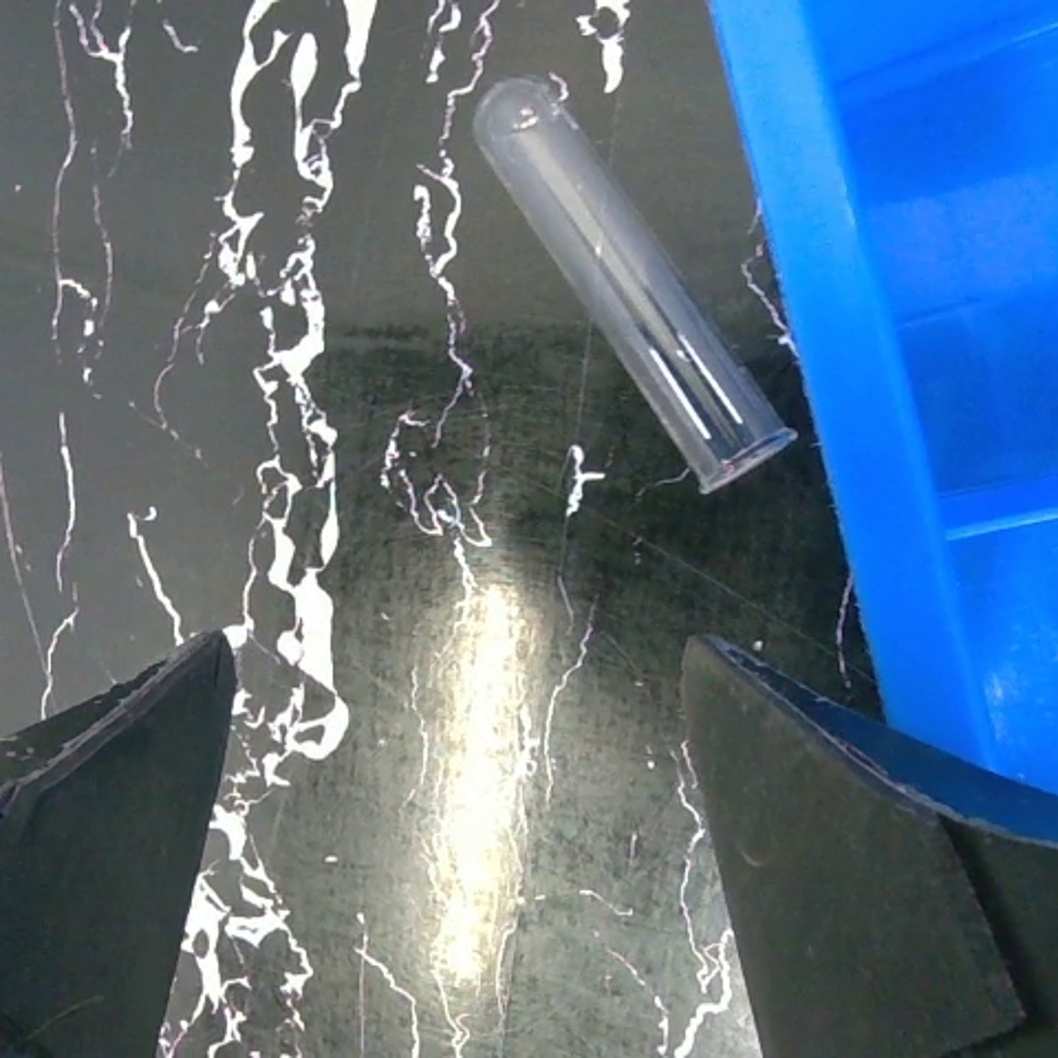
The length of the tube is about 105 mm.
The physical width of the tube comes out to 20 mm.
